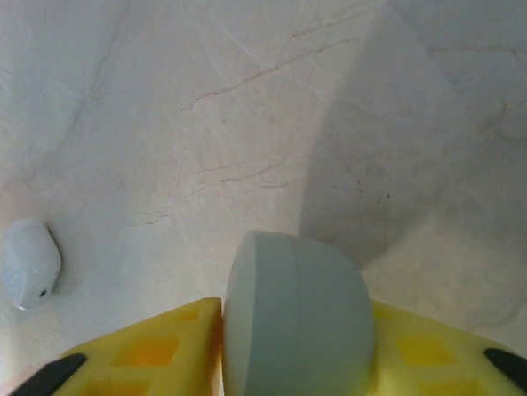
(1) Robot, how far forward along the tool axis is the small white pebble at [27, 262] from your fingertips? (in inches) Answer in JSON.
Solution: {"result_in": 3.9}
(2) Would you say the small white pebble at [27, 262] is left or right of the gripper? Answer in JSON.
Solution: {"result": "left"}
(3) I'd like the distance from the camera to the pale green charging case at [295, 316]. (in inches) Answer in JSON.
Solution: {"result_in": 2.6}
